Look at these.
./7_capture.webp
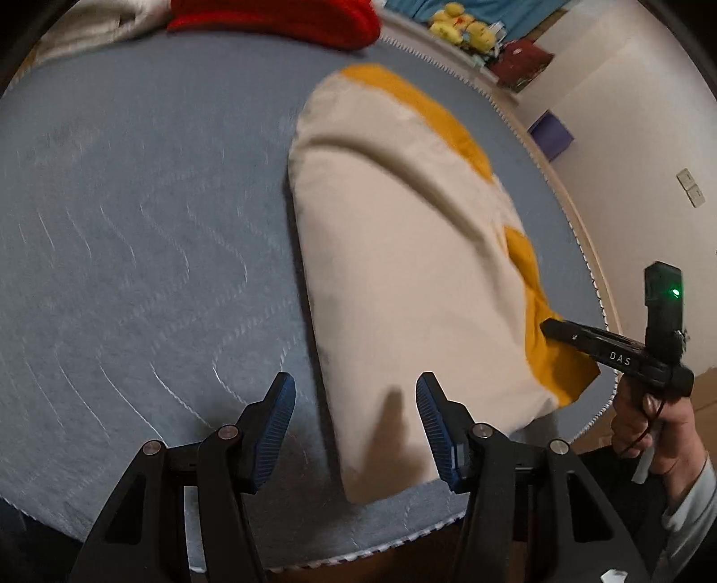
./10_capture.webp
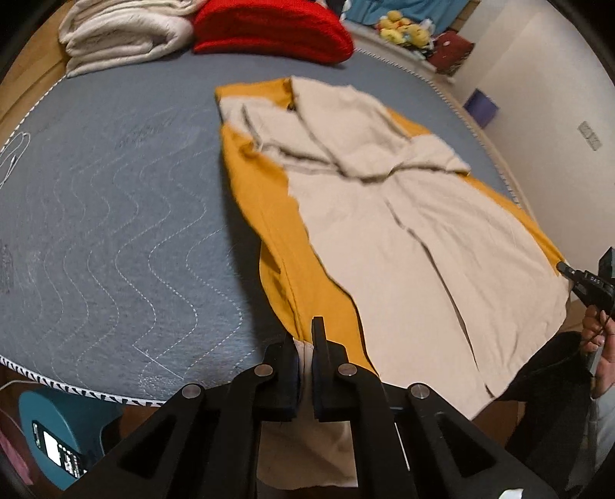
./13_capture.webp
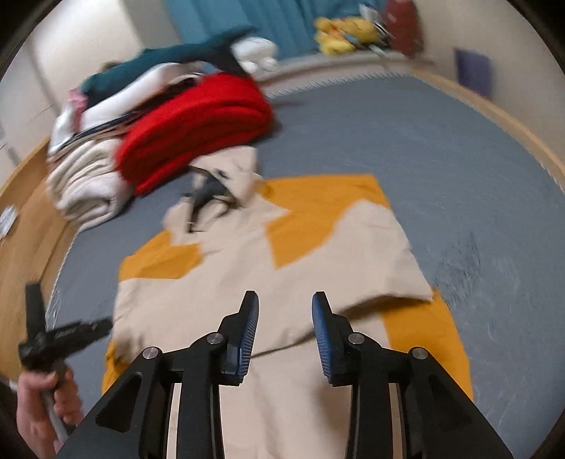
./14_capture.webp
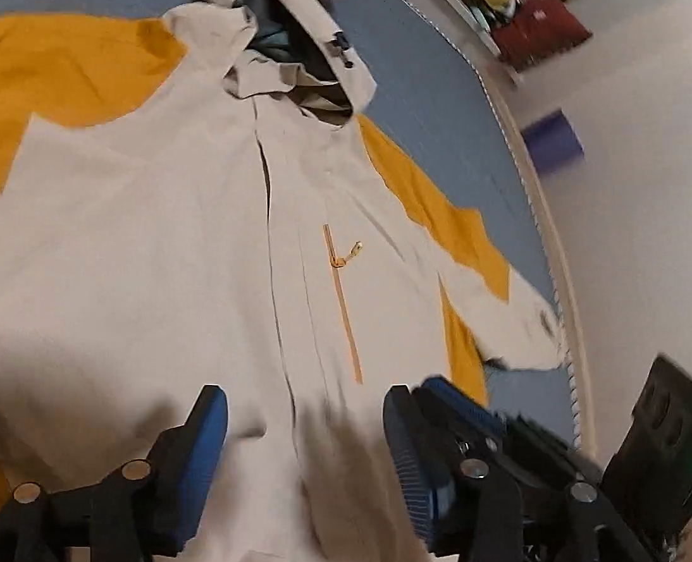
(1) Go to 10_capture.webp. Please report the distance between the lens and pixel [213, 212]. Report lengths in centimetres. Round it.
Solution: 31 cm.
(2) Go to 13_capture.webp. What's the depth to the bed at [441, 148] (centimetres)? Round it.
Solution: 38 cm.
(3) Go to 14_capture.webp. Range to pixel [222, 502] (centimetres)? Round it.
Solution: 20 cm.
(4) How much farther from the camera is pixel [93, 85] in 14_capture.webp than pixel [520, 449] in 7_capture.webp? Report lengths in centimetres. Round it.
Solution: 14 cm.
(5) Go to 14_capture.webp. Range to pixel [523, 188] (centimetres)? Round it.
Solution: 104 cm.
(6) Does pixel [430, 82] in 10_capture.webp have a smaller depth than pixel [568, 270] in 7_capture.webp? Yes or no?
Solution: No.
